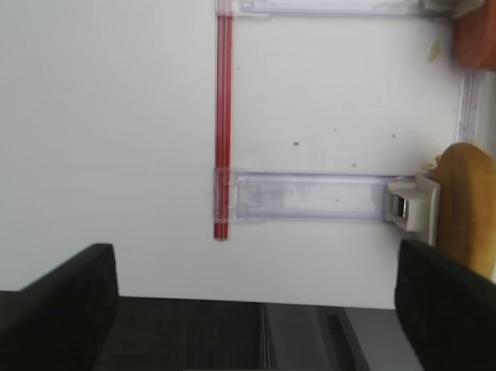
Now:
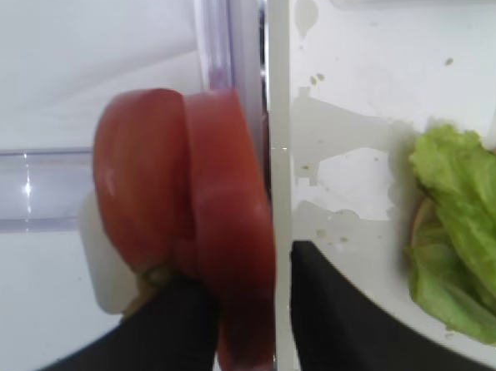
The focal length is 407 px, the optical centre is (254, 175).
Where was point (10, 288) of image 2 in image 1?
[321, 66]
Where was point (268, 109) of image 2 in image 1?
out of view
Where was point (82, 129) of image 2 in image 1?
out of view
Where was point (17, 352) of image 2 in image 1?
[310, 121]
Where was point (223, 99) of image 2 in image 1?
out of view
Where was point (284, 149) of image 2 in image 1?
out of view
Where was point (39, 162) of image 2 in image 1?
out of view
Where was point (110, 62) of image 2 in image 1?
out of view
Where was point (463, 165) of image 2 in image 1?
out of view
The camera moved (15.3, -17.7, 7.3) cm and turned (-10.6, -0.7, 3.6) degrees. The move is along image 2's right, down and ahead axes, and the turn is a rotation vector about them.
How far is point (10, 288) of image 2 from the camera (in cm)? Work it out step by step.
Match in image 1: (321, 66)
Lens distortion: small
Corrected for the turn = (321, 66) rotated by (10.6, 0.7, -3.6) degrees = (321, -25)
Parallax in y = -25 - 288 = -313 px
Pixels from centre = -25 - 175 = -200 px
Depth = (focal length × move down - pixels from centre × move ahead) / parallax = (407 × (-17.7) - (-200) × 7.3) / (-313) = (-7203.9 - (-1460)) / (-313) = -5743.9 / (-313) = 18.4 cm
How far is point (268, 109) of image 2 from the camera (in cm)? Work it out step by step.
Match in image 1: out of view, so can't triangulate
Depth by eye ≈ 15.4 cm
